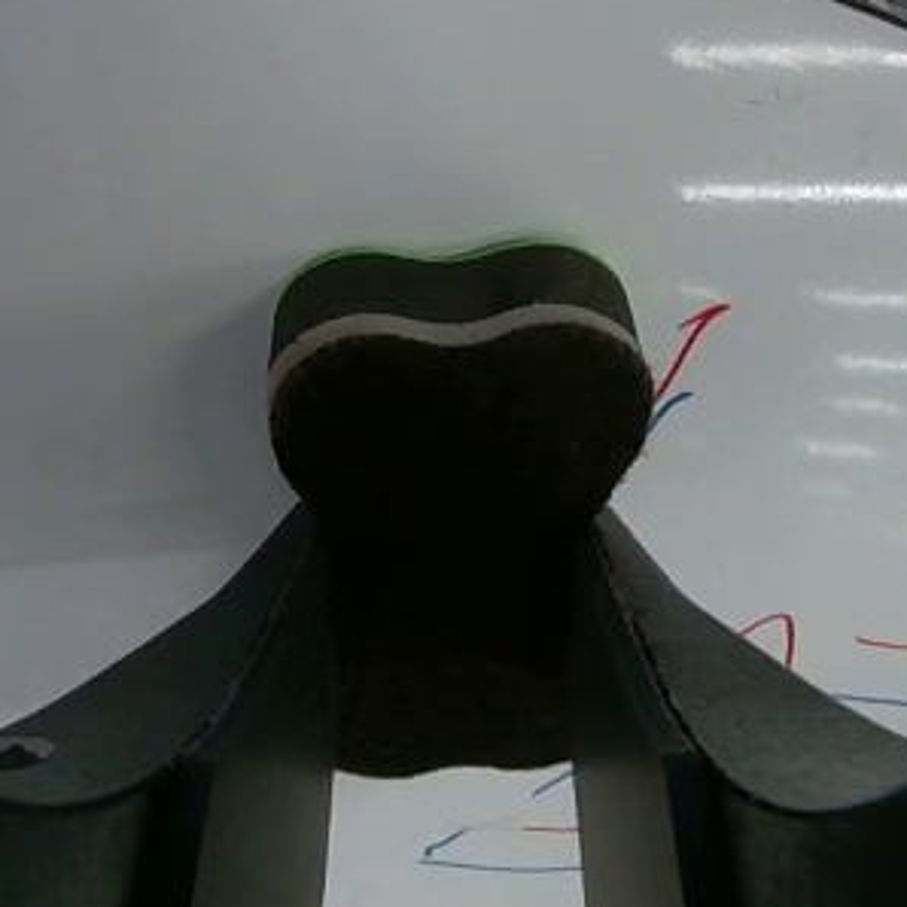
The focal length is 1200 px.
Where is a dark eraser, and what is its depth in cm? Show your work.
Position in the image: (451, 391)
Edges: (268, 401), (648, 382)
Size in pixels = √((648 - 268)² + (401 - 382)²) = 380 px
Physical size ≈ 3.8 cm
Depth = focal length · physical size / size in pixels = 1200 · 3.8 / 380 = 12.0 cm
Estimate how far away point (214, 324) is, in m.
0.131
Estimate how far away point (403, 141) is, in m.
0.122
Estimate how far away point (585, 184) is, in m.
0.127
